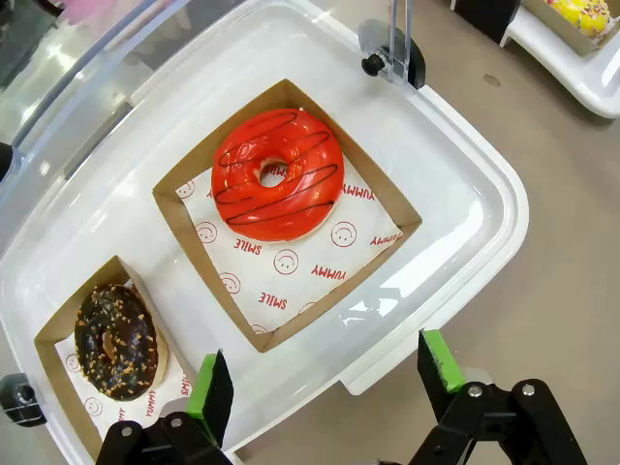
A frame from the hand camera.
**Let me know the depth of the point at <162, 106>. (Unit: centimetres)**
28.8cm

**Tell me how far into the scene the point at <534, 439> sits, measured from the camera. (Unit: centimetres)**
6.9cm

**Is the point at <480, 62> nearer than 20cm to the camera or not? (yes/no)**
no

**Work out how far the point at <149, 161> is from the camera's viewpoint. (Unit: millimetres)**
283mm

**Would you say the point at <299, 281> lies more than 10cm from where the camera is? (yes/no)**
yes

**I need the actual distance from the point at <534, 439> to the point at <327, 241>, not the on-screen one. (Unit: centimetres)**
18.7cm

